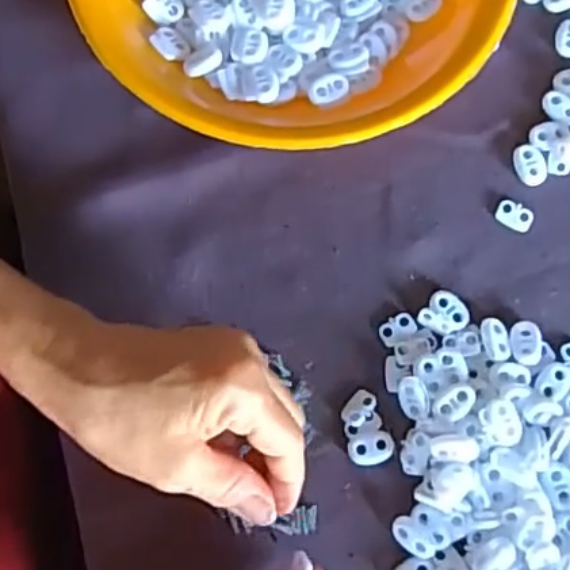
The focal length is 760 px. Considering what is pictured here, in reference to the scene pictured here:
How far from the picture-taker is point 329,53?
402 mm

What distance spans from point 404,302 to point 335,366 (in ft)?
0.160

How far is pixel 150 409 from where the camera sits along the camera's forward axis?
294 mm

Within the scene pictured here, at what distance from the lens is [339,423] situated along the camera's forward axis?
0.382 meters

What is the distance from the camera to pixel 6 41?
1.393 ft

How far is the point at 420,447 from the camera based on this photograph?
0.373 meters

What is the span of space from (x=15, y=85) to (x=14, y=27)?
0.116 ft

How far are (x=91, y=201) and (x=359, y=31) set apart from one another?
0.172 meters

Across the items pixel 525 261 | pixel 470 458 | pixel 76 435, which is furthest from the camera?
pixel 525 261

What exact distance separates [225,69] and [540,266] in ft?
0.648

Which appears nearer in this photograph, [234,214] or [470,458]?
[470,458]

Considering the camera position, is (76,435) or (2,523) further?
(2,523)

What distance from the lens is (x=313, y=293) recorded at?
39.9cm

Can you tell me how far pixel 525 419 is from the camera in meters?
0.376

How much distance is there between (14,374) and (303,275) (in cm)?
16.0

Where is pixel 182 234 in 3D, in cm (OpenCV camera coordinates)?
(-5.5, -2.7, 40.1)

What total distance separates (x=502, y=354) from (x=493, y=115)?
133mm

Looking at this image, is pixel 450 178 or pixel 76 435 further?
pixel 450 178

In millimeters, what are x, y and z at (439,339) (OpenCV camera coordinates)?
(79, 27, 390)

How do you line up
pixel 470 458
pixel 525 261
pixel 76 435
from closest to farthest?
pixel 76 435
pixel 470 458
pixel 525 261

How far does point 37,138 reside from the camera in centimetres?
41.3

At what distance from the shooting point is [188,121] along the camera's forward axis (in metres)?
0.378

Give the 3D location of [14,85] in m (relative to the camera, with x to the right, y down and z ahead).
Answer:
(-0.154, -0.113, 0.422)
